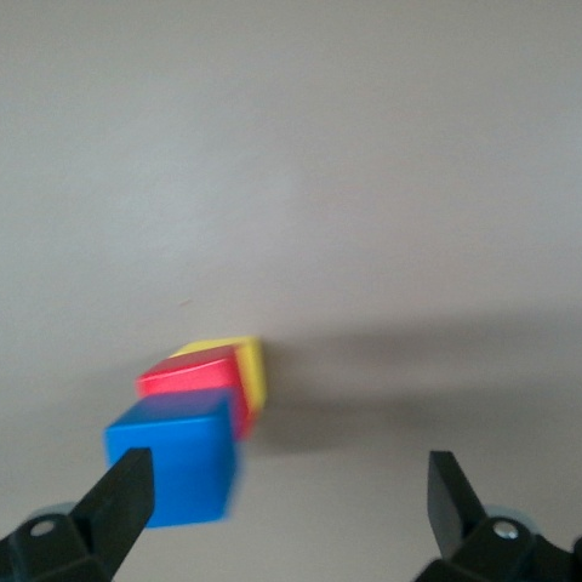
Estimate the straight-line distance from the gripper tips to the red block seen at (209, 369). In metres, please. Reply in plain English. About 0.099 m.
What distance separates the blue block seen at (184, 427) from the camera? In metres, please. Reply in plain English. Around 0.196 m.
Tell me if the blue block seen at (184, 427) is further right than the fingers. no
